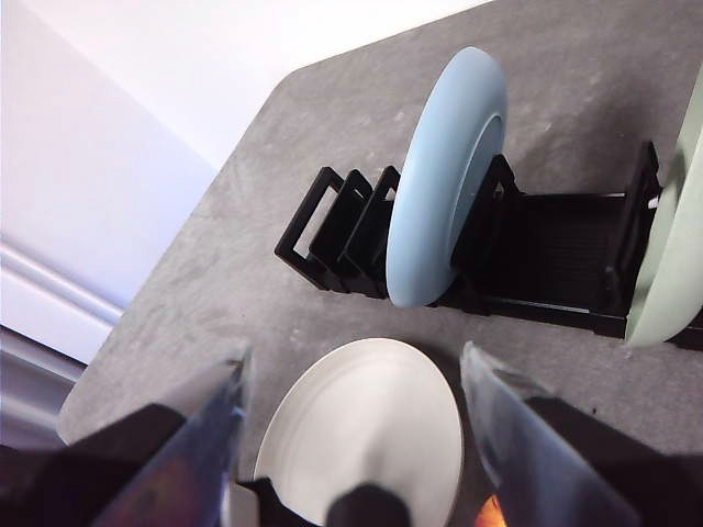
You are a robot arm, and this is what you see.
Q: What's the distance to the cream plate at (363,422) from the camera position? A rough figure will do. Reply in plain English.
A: Around 43 centimeters.
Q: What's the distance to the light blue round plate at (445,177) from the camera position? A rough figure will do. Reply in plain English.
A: Around 30 centimeters.
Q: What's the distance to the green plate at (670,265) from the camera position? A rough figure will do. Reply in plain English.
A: Around 21 centimeters.
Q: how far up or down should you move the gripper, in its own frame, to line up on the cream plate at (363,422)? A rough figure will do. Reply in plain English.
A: The gripper should go 21 centimeters down.
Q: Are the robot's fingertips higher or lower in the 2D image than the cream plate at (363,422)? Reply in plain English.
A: The robot's fingertips are higher in the 2D image.
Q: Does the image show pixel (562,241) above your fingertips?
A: Yes.
